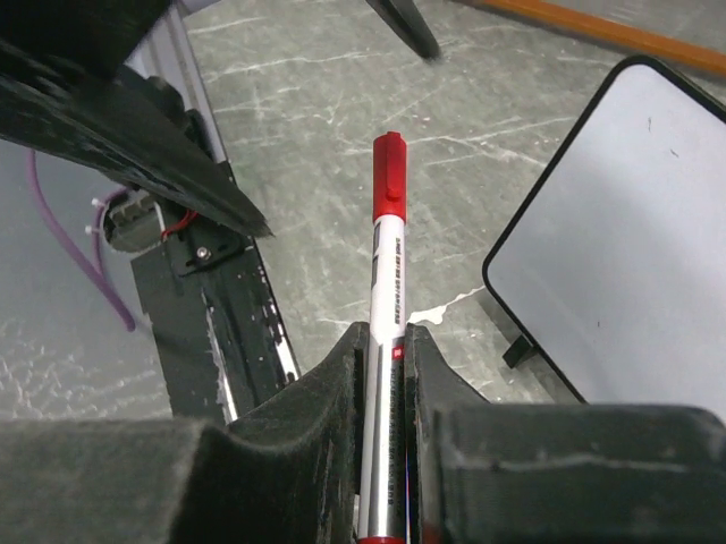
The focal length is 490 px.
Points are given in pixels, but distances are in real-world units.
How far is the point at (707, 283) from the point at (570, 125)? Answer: Looks like 259mm.
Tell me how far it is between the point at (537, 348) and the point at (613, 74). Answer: 205mm
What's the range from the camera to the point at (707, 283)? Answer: Around 258mm.
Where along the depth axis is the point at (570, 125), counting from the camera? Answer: The camera is 467mm from the point at (570, 125).
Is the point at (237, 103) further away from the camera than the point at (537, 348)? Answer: Yes
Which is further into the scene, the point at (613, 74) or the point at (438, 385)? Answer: The point at (613, 74) is further.
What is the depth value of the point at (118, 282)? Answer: It's 523mm away.
